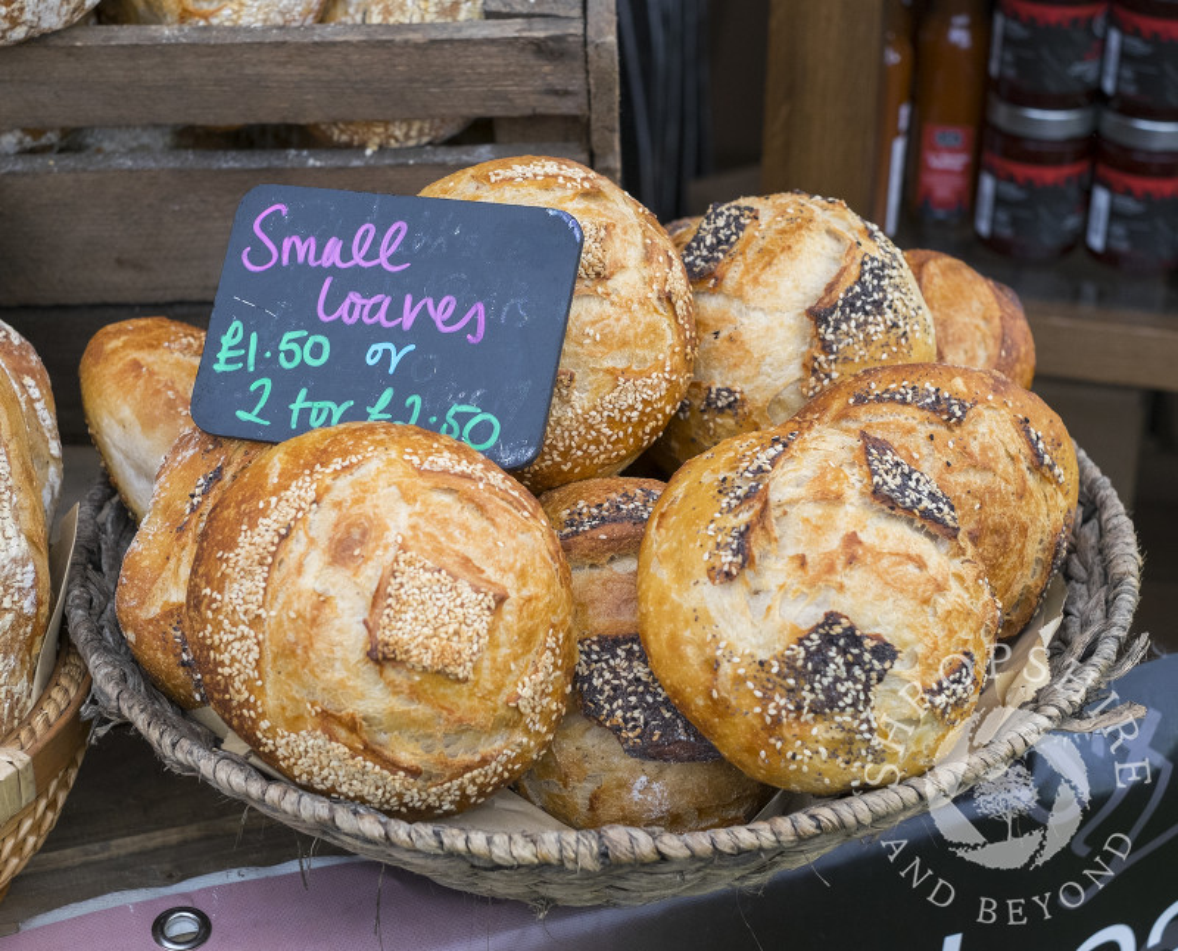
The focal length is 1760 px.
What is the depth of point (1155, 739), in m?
0.694
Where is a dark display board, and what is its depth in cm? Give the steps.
Position in the image: (389, 318)
Endpoints: (209, 324), (566, 312)
Span in the image = sqrt((566 - 209)^2 + (324 - 312)^2) = 357 px
True span ≈ 14.1 cm
Distance = focal length * true span / span in the image = 1760 * 14.1 / 357 = 69.5 cm
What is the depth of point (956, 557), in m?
0.622
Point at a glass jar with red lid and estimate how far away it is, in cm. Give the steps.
Position in the image: (1034, 178)
Endpoints: (1022, 258), (1044, 109)
Span in the image = sqrt((1044 - 1022)^2 + (258 - 109)^2) = 151 px
True span ≈ 9.4 cm
Distance = focal length * true span / span in the image = 1760 * 9.4 / 151 = 109.6 cm
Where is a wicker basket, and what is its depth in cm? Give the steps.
Position in the image: (619, 850)
Endpoints: (111, 717), (1141, 651)
Span in the image = sqrt((1141 - 111)^2 + (717 - 651)^2) = 1032 px
True span ≈ 35.6 cm
Distance = focal length * true span / span in the image = 1760 * 35.6 / 1032 = 60.7 cm
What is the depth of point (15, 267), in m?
0.869
